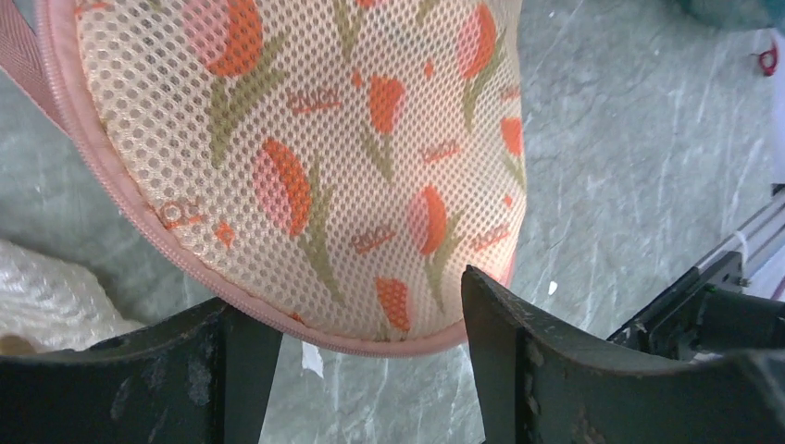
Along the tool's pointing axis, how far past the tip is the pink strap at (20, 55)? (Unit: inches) 1.6 inches
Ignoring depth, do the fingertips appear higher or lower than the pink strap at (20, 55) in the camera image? lower
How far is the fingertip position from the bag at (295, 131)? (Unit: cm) 5.8 centimetres
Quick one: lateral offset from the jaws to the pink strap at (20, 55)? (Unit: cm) left by 11.3 centimetres
